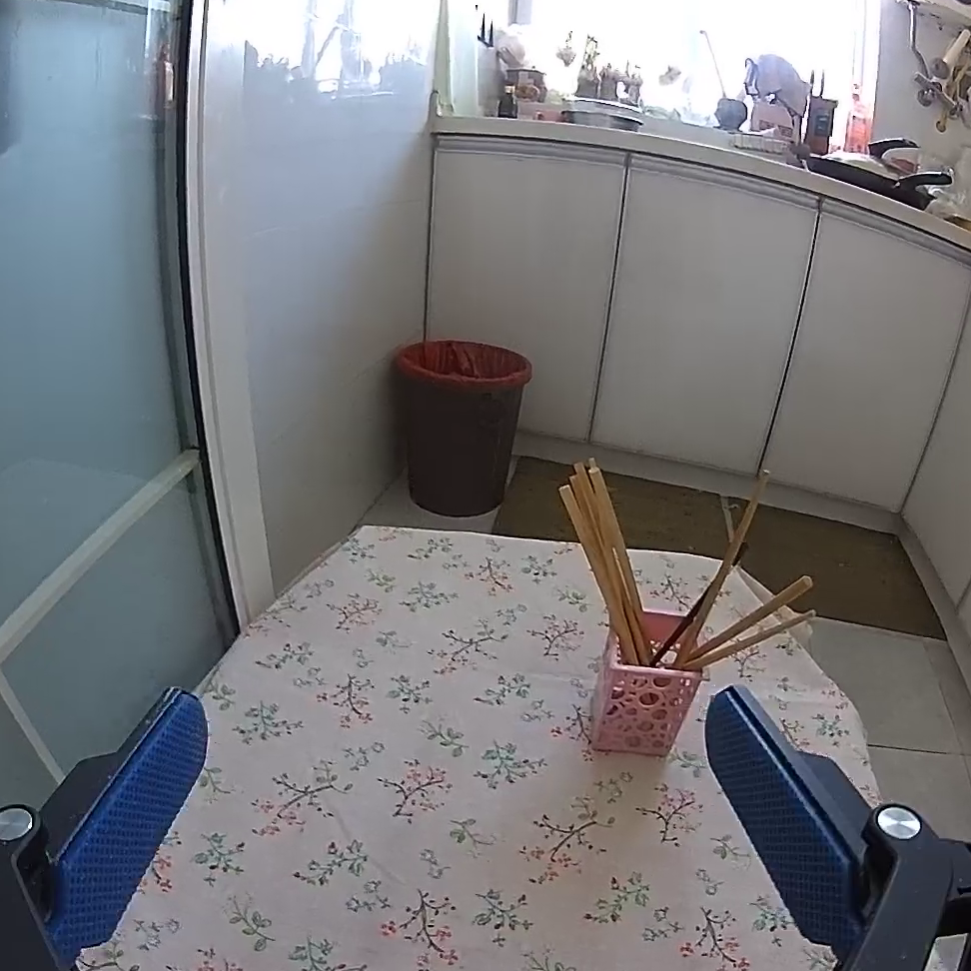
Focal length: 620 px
Input: Ignoring the half of the frame that the part of the pink holder at pixel <639, 707> is in, which half remains to look at, left or right?
Output: left
Input: For a person standing where the camera is and facing the same way, which hand, right or left, is farther from the pink holder at pixel <639, 707>?
Output: left
